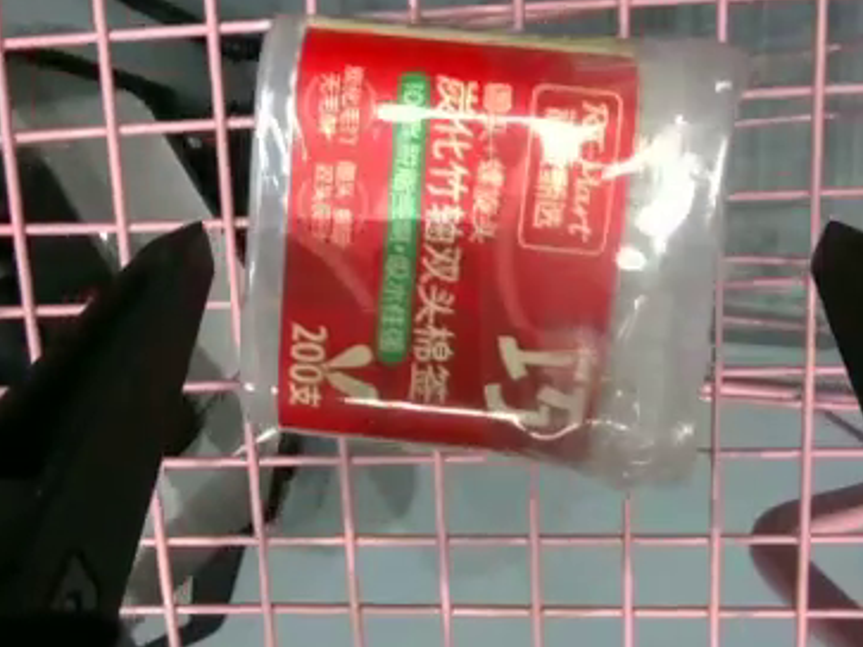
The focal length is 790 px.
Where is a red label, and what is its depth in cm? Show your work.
Location: (474, 246)
Edge pixels: (434, 444), (471, 41)
Apparent size = sqrt((471 - 434)^2 + (444 - 41)^2) = 405 px
Real size ≈ 7.5 cm
Depth = focal length * real size / apparent size = 790 * 7.5 / 405 = 14.6 cm
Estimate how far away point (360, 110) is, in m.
0.138
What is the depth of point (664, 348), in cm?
14.2
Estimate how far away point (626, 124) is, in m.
0.136
